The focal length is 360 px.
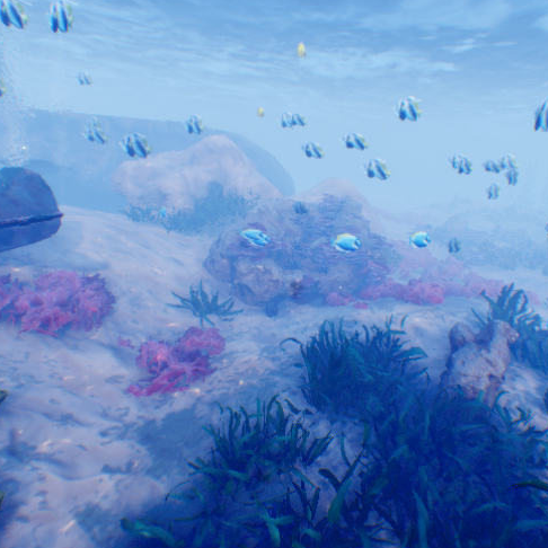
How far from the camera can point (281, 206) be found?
650 inches

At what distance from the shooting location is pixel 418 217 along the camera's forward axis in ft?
113

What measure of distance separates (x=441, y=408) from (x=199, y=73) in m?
40.9

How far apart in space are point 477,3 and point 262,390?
18.9 m

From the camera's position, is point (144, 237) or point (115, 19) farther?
point (115, 19)

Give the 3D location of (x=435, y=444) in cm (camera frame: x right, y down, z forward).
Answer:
(280, 289, 636)

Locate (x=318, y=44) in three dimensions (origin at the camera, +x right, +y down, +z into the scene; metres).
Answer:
(3.08, -15.78, 23.20)

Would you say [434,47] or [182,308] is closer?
[182,308]

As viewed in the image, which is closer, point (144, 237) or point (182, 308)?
point (182, 308)

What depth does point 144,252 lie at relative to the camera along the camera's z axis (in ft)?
43.5

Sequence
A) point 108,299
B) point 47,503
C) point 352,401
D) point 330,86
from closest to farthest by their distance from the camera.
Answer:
point 47,503 < point 352,401 < point 108,299 < point 330,86

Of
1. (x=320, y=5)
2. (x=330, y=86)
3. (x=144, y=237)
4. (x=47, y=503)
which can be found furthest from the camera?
(x=330, y=86)

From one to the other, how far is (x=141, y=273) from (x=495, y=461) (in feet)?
34.6

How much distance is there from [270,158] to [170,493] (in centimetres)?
2759

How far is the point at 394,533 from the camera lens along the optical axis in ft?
16.9

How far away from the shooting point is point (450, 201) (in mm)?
37749

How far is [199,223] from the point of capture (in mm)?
17315

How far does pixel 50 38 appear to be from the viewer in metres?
29.5

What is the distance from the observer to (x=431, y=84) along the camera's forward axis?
102 feet

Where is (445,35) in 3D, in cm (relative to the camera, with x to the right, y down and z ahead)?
(991, -1374, 1903)

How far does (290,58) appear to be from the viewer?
27409 millimetres

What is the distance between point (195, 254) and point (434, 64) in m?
23.3

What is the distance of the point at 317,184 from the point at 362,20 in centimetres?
919
